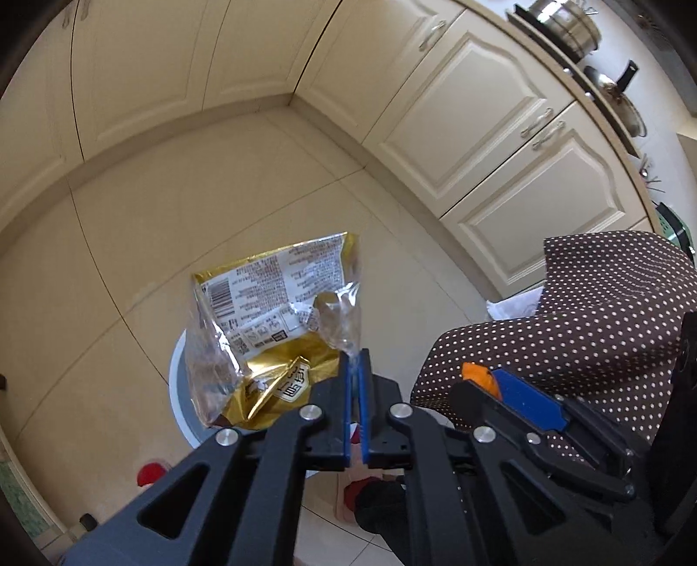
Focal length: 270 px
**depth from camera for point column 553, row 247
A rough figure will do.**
Approximately 37 cm.

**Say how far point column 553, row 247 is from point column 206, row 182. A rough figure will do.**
Approximately 85 cm.

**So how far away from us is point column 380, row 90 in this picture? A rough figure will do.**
Approximately 72 cm.

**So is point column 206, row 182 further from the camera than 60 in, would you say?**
No.

